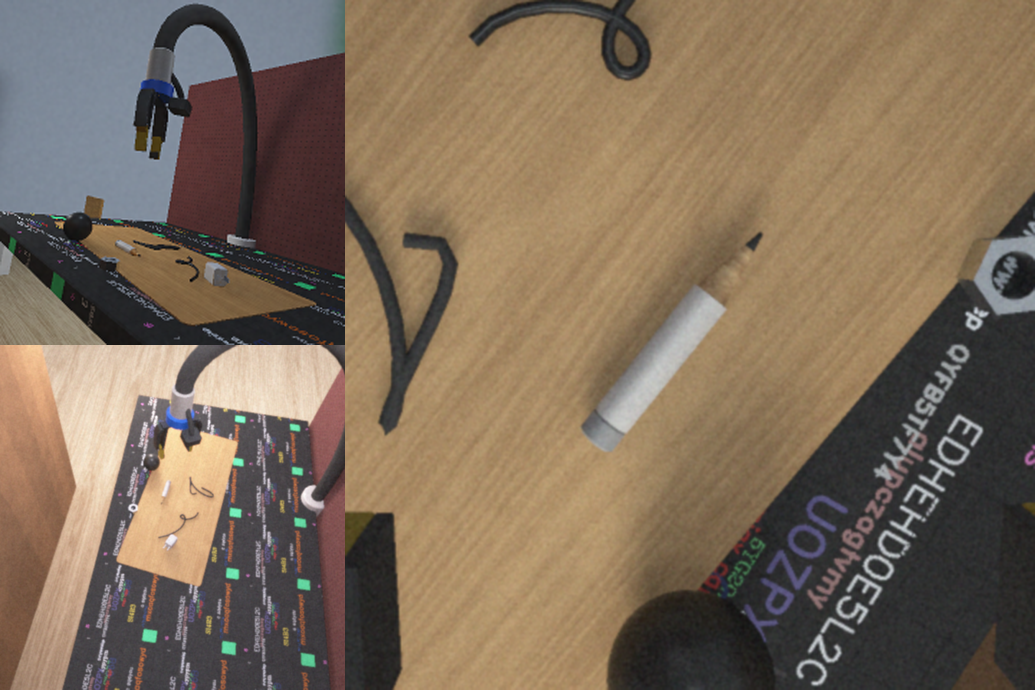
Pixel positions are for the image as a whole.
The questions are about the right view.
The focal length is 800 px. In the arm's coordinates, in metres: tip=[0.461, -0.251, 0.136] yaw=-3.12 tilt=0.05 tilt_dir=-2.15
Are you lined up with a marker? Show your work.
Marker: at (666, 352)
Going straight down, the gripper lands at: (625, 340)
Gap right in the picture ≈ 0.013 m
Gap up in the picture ≈ -0.002 m
Picture right, in the arm's axes = (cos(yaw), sin(yaw)) = (cos(-3.12), sin(-3.12)) = (-1.000, -0.022)
Picture up, in the arm's axes = (-sin(yaw), cos(yaw)) = (0.022, -1.000)
Move = gap right × picture right + gap up × picture up = 0.013 × (-1.000, -0.022) + (-0.002) × (0.022, -1.000) = (-0.013, 0.002) m
Goal = tip + move = (0.461, -0.251) + (-0.013, 0.002) = (0.448, -0.249) m
Distance to move = √((-0.013)² + 0.002²) = 0.013 m
Lined up (within 0.02 m)? 0.013 < 0.02, so yes
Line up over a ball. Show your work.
Ball: at (688, 646)
Going straight down, the gripper lands at: (625, 340)
Gap right in the picture ≈ 0.016 m
Gap up in the picture ≈ -0.090 m
Picture right, in the arm's axes = (cos(yaw), sin(yaw)) = (cos(-3.12), sin(-3.12)) = (-1.000, -0.022)
Picture up, in the arm's axes = (-sin(yaw), cos(yaw)) = (0.022, -1.000)
Move = gap right × picture right + gap up × picture up = 0.016 × (-1.000, -0.022) + (-0.090) × (0.022, -1.000) = (-0.018, 0.090) m
Goal = tip + move = (0.461, -0.251) + (-0.018, 0.090) = (0.443, -0.161) m
Distance to move = √((-0.018)² + 0.090²) = 0.092 m
Lined up before the move (within 0.02 m)? 0.092 ≥ 0.02, so no
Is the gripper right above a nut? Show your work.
Nut: at (1025, 284)
Going straight down, the gripper lands at: (625, 340)
Gap right in the picture ≈ 0.141 m
Gap up in the picture ≈ 0.018 m
Picture right, in the arm's axes = (cos(yaw), sin(yaw)) = (cos(-3.12), sin(-3.12)) = (-1.000, -0.022)
Picture up, in the arm's axes = (-sin(yaw), cos(yaw)) = (0.022, -1.000)
Move = gap right × picture right + gap up × picture up = 0.141 × (-1.000, -0.022) + 0.018 × (0.022, -1.000) = (-0.141, -0.021) m
Goal = tip + move = (0.461, -0.251) + (-0.141, -0.021) = (0.320, -0.272) m
Distance to move = √((-0.141)² + (-0.021)²) = 0.143 m
Lined up (within 0.02 m)? 0.143 ≥ 0.02, so no
